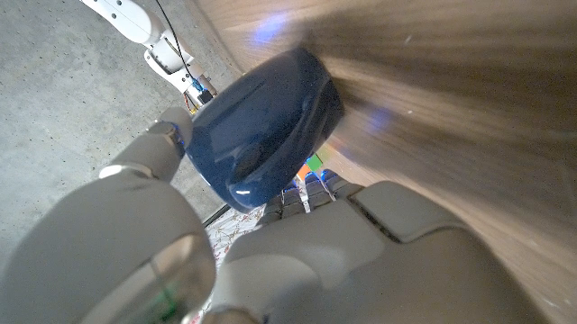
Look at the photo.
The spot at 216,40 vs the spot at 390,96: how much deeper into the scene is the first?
49.7 centimeters
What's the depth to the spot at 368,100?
12.2 centimeters
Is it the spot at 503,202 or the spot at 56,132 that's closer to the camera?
The spot at 503,202
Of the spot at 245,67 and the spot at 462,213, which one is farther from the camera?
The spot at 245,67
